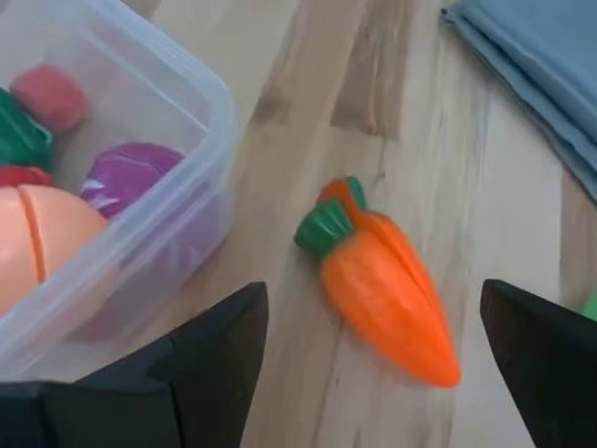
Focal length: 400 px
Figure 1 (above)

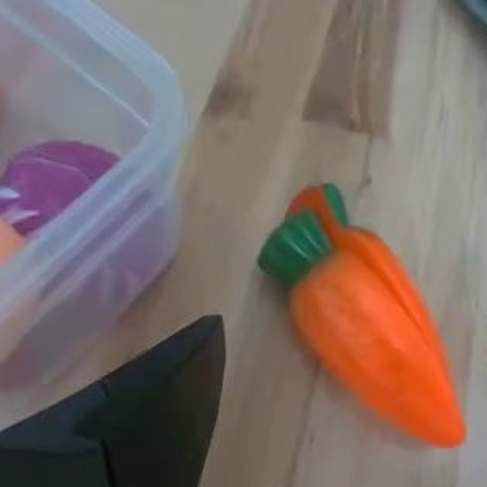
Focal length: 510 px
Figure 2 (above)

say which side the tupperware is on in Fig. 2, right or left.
Left
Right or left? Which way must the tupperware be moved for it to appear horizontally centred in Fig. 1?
Right
